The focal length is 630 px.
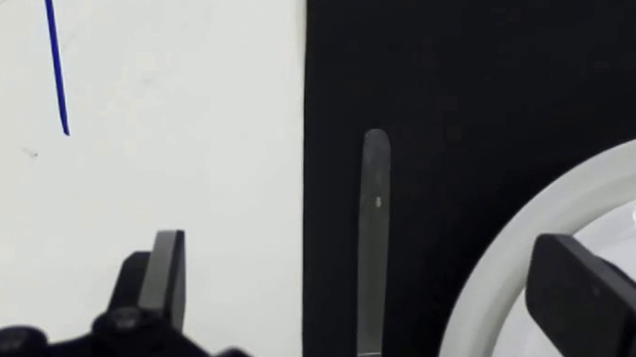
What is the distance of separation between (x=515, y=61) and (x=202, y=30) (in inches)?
5.73

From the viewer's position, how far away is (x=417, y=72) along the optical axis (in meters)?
0.293

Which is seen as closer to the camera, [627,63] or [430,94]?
[430,94]

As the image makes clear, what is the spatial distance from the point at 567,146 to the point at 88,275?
0.771 ft

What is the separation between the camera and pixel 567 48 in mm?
313

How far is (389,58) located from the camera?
11.30 inches

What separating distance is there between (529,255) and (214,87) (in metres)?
0.164

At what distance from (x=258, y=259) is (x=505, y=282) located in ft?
0.376

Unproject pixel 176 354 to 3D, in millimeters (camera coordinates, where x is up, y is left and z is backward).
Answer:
(-29, 23, -102)

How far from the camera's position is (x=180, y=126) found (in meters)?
0.266

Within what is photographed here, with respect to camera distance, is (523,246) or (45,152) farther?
(523,246)

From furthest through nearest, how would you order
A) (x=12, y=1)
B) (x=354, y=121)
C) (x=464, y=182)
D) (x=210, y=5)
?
(x=464, y=182) → (x=354, y=121) → (x=210, y=5) → (x=12, y=1)

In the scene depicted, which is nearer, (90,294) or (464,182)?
(90,294)

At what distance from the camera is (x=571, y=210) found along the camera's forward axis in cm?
31.0

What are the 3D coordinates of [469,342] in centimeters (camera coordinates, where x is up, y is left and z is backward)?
(-7.7, -6.9, -30.9)

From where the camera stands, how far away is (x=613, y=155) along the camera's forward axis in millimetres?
309

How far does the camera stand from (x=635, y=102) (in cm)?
33.2

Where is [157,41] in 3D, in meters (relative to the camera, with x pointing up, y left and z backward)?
(0.057, 0.067, -0.255)

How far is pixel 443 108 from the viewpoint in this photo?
30.1 cm

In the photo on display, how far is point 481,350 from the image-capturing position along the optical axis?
1.025 ft

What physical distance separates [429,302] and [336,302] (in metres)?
0.048

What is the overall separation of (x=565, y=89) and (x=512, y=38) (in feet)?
0.127

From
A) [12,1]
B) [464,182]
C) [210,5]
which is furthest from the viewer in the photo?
[464,182]
